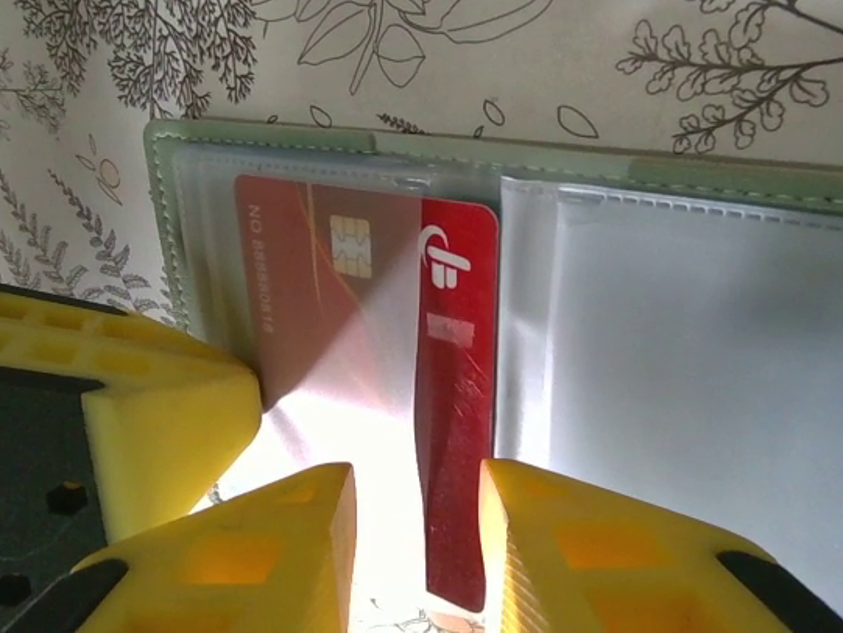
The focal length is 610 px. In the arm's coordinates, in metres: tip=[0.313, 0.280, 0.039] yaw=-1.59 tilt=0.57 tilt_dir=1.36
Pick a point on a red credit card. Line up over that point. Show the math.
Red credit card: at (457, 399)
Spot straight below the gripper: (472, 429)
Error right in the image ≈ -0.003 m
Error up in the image ≈ 0.006 m
Image right, in the arm's axes = (cos(yaw), sin(yaw)) = (cos(-1.59), sin(-1.59)) = (-0.019, -1.000)
Image up, in the arm's axes = (-sin(yaw), cos(yaw)) = (1.000, -0.019)
Move = error right * image right + error up * image up = -0.003 * (-0.019, -1.000) + 0.006 * (1.000, -0.019) = (0.006, 0.003) m
Goal = tip + move = (0.313, 0.280) + (0.006, 0.003) = (0.319, 0.283) m
Distance to move = sqrt(0.006^2 + 0.003^2) = 0.007 m
Lined up before moving (within 0.02 m)? 0.007 < 0.02, so yes
